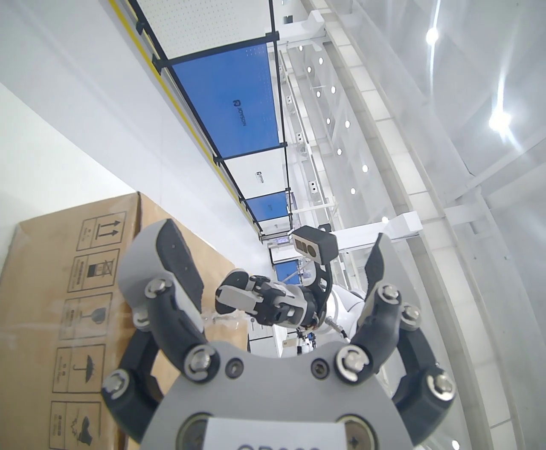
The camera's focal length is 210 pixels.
The nearer to the camera, of the spot at pixel x=244, y=133 and the spot at pixel x=137, y=304, is the spot at pixel x=137, y=304.
Between the spot at pixel x=390, y=138 and the spot at pixel x=471, y=198, the lens is nearest to the spot at pixel x=471, y=198.
Ranking the spot at pixel x=250, y=79 and the spot at pixel x=103, y=71 by depth, the farther comes out as the spot at pixel x=250, y=79.
